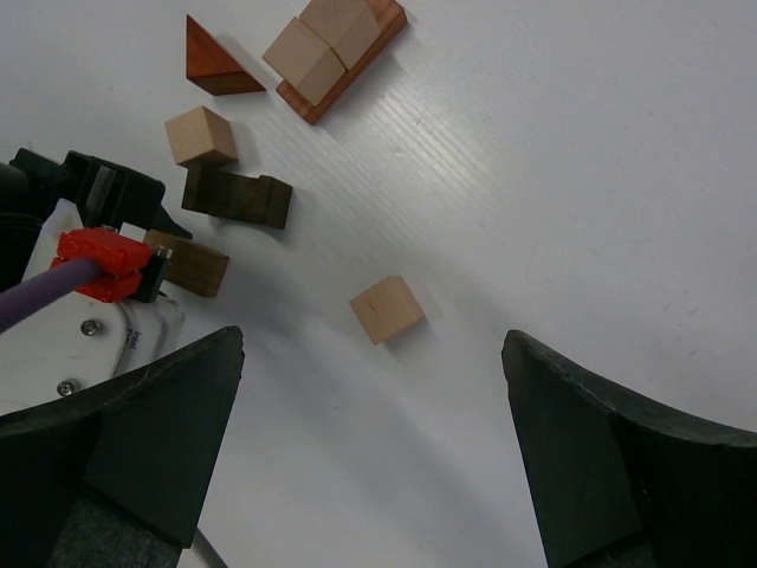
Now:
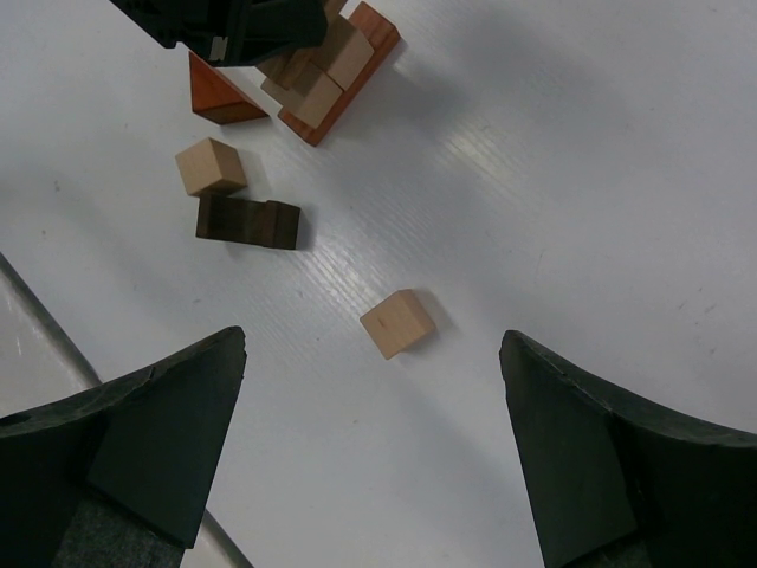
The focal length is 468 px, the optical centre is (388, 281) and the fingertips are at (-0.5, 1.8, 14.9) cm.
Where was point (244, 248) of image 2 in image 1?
[232, 224]
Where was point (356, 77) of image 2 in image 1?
[360, 57]
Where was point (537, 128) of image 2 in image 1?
[537, 123]
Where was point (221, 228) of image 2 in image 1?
[209, 202]
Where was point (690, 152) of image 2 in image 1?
[685, 156]
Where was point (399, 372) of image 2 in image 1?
[385, 358]
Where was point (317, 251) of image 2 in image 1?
[307, 232]
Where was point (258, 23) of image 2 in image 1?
out of view
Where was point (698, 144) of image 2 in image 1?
[693, 150]
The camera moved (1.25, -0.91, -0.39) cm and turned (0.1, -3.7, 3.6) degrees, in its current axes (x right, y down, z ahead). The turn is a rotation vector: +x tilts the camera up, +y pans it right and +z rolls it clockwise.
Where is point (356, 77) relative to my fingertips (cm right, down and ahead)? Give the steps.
In image 1: (360, 57)
Lens distortion: small
With the camera's turn undone = (360, 57) rotated by (-0.1, 3.7, -3.6) degrees = (376, 60)
Shift in x = 376 - 356 = 20 px
Pixels from centre = 376 - 388 = -12 px
Depth = (focal length × move right - pixels from centre × move ahead) / shift = (468 × 1.25 - (-12) × (-0.39)) / 20 = (585 - 4.68) / 20 = 580.32 / 20 = 29.0 cm
Right of the camera = (x - centre x) × depth / focal length = (356 - 388) × 29.0 / 468 = -2.0 cm
Down from the camera = (y - centre y) × depth / focal length = (77 - 281) × 29.0 / 468 = -12.6 cm
Offset = (right, down, depth) - fingertips = (-2.0, -12.6, 29.0) - (-0.5, 1.8, 14.9) = (-1.5, -14.4, 14.1) cm
Between the fingers? no
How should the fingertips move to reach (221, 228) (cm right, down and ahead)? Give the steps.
In image 1: (209, 202)
Lens distortion: small
With the camera's turn undone = (209, 202) rotated by (-0.1, 3.7, -3.6) degrees = (238, 215)
Shift in x = 238 - 221 = 17 px
Pixels from centre = 238 - 388 = -150 px
Depth = (focal length × move right - pixels from centre × move ahead) / shift = (468 × 1.25 - (-150) × (-0.39)) / 17 = (585 - 58.5) / 17 = 526.5 / 17 = 31.0 cm
Right of the camera = (x - centre x) × depth / focal length = (221 - 388) × 31.0 / 468 = -11.1 cm
Down from the camera = (y - centre y) × depth / focal length = (228 - 281) × 31.0 / 468 = -3.5 cm
Offset = (right, down, depth) - fingertips = (-11.1, -3.5, 31.0) - (-0.5, 1.8, 14.9) = (-10.6, -5.3, 16.1) cm
Between the fingers? no
